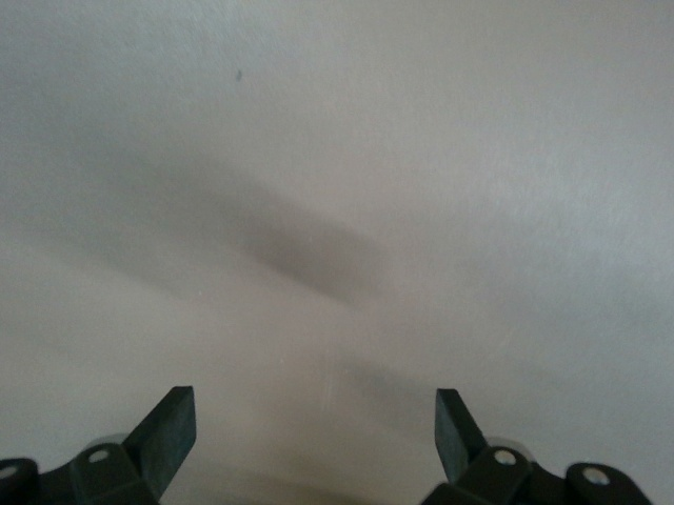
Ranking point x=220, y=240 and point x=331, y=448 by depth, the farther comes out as point x=331, y=448.
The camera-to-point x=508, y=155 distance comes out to 204 millimeters.
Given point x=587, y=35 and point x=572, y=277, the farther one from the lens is point x=572, y=277.
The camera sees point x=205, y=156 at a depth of 215 millimeters.
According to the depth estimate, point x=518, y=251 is 218 millimeters from the camera.
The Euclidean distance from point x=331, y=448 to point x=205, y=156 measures 197 millimeters.
